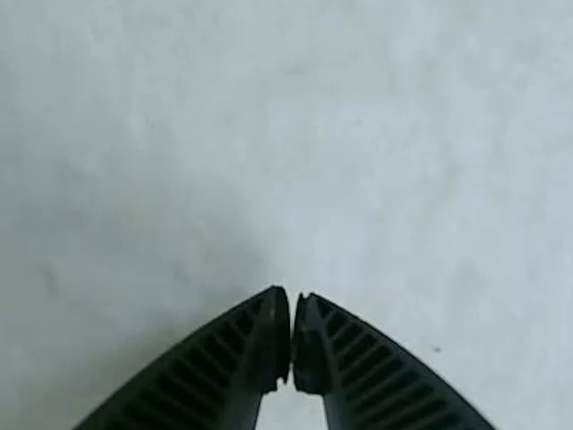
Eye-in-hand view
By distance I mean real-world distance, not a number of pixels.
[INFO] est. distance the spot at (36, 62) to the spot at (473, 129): 4 in
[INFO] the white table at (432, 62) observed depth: 6 in
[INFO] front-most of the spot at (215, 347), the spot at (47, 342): the spot at (215, 347)
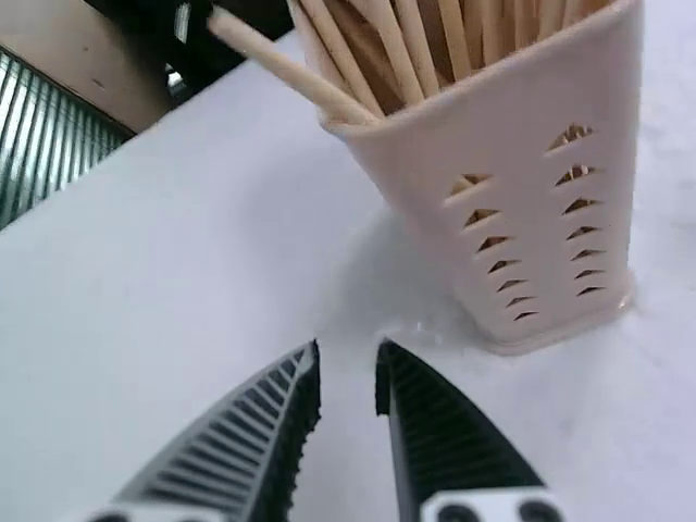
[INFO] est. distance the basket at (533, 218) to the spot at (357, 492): 6 in
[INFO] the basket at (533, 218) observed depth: 6 in
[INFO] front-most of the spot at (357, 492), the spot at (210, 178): the spot at (357, 492)
